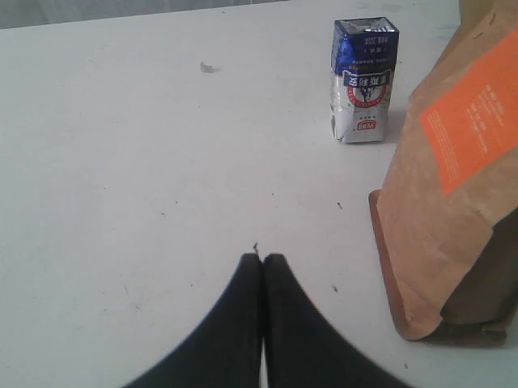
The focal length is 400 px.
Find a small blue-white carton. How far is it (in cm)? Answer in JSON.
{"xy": [363, 81], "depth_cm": 33.1}
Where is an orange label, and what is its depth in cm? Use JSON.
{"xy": [473, 129], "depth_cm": 18.7}
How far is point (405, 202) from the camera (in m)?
0.23
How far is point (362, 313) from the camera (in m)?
0.24
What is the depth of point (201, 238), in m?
0.29
